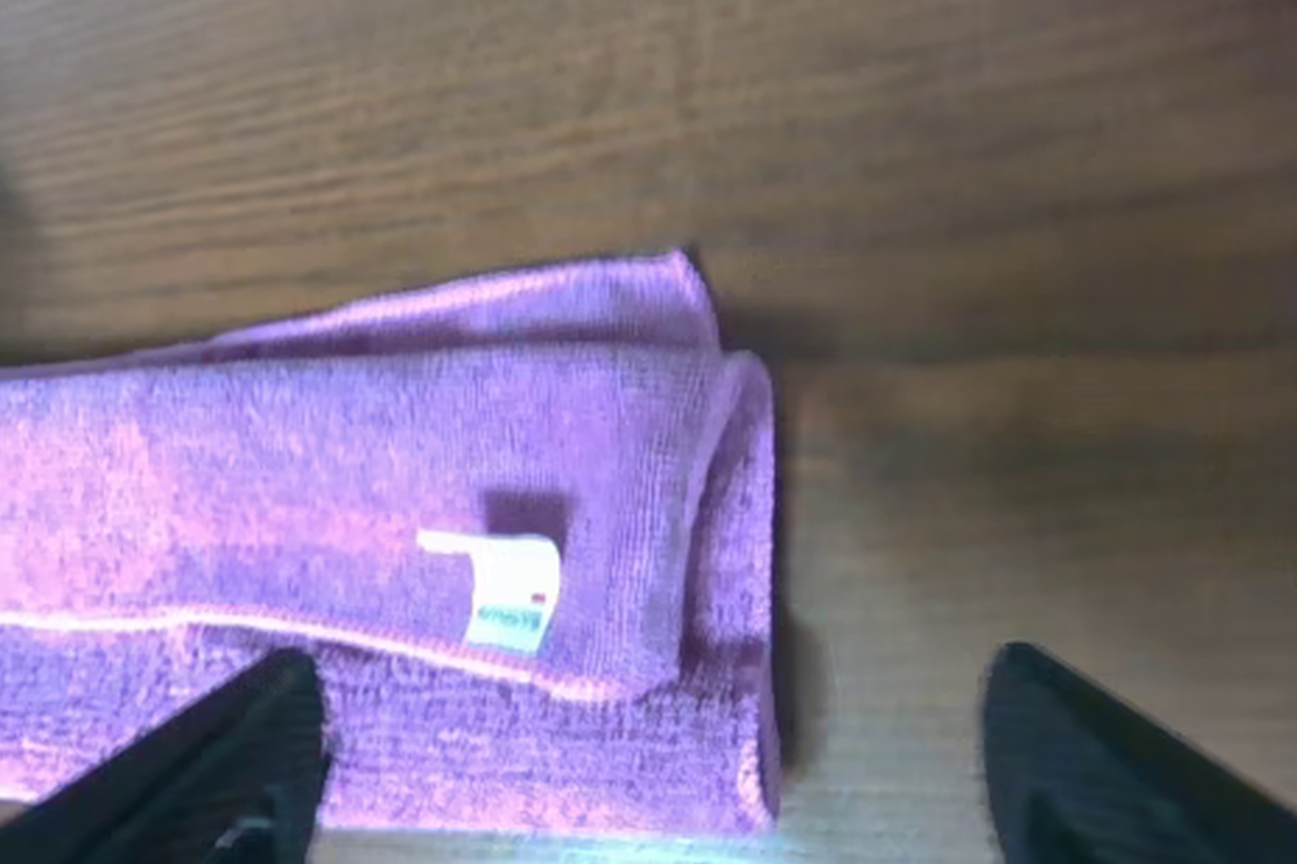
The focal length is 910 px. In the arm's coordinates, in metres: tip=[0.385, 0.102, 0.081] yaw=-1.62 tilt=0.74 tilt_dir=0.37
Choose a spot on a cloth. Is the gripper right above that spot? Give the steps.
Cloth: at (54, 535)
Where the gripper would land: (804, 668)
Gap right in the picture ≈ -0.180 m
Gap up in the picture ≈ 0.027 m
Picture right, in the arm's axes = (cos(yaw), sin(yaw)) = (cos(-1.62), sin(-1.62)) = (-0.049, -0.999)
Picture up, in the arm's axes = (-sin(yaw), cos(yaw)) = (0.999, -0.049)
Move = gap right × picture right + gap up × picture up = -0.180 × (-0.049, -0.999) + 0.027 × (0.999, -0.049) = (0.036, 0.178) m
Target = tip + move = (0.385, 0.102) + (0.036, 0.178) = (0.421, 0.280) m
Length of the move = √(0.036² + 0.178²) = 0.182 m
Lined up (within 0.02 m)? 0.182 ≥ 0.02, so no
